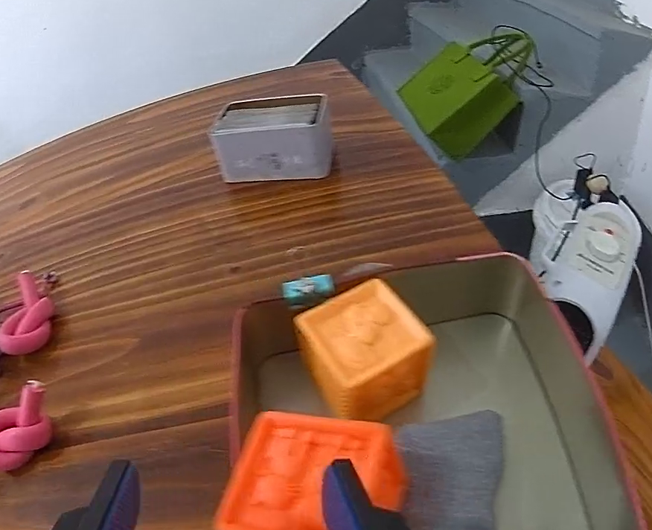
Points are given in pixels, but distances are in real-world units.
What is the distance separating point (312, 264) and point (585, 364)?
0.706 ft

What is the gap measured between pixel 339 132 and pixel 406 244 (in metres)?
0.205

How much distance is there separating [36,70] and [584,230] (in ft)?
6.554

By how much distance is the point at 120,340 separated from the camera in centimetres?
32.0

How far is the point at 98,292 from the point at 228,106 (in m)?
0.242

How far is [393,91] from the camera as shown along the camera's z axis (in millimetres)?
1459

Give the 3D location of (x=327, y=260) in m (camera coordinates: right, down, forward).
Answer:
(0.002, -0.003, 0.359)

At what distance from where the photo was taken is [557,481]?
0.213 meters

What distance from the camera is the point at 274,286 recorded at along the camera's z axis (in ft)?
1.127

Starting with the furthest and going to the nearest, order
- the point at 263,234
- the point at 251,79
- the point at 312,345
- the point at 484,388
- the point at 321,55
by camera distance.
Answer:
the point at 321,55 > the point at 251,79 > the point at 263,234 > the point at 484,388 > the point at 312,345

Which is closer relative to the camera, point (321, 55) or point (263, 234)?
point (263, 234)

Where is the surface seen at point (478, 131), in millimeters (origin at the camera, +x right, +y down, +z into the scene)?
(388, -341, 1072)

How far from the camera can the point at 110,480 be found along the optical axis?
91 mm

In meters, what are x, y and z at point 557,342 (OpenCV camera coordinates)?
(0.132, 0.036, 0.231)

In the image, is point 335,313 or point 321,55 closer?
point 335,313

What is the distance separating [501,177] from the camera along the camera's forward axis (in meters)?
1.173

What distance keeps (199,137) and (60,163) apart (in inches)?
9.10

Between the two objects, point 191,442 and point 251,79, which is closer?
point 191,442

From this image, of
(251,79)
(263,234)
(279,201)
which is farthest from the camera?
(251,79)

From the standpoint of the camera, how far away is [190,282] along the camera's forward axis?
0.357m

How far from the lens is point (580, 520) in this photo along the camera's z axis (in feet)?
0.636

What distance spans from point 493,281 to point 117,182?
0.432m

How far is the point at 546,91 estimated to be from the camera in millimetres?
1006
